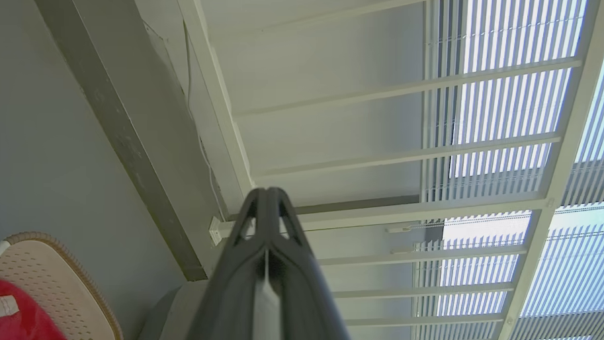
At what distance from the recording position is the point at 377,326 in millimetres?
1203

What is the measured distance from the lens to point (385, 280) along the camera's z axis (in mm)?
1133

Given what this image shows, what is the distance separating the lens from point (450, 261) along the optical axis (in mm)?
1079

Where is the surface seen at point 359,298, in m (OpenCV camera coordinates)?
(0.197, 0.444, 1.133)

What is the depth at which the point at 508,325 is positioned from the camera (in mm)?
1121

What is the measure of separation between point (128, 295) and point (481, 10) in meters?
0.964

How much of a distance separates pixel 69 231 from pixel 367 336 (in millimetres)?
1120

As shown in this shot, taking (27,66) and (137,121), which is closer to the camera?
(27,66)

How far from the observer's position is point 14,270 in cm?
34.3

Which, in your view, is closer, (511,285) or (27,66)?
(27,66)

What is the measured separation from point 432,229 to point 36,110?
105.1 cm

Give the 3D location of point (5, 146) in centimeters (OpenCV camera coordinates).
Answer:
(-43.2, -3.6, 40.9)

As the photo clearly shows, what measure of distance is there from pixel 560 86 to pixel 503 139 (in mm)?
156

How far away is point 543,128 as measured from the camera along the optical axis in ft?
2.732

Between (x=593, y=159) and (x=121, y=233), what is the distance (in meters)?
1.278

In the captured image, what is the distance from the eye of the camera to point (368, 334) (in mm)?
1244

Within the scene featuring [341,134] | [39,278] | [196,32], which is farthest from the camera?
[341,134]

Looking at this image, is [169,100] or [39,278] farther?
[169,100]

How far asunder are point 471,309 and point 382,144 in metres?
0.696

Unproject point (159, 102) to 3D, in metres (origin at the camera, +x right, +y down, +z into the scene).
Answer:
(-0.343, -0.164, 0.746)

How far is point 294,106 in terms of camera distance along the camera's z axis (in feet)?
2.488

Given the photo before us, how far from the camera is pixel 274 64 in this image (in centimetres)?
90.1

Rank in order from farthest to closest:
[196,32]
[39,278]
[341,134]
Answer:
[341,134] → [196,32] → [39,278]
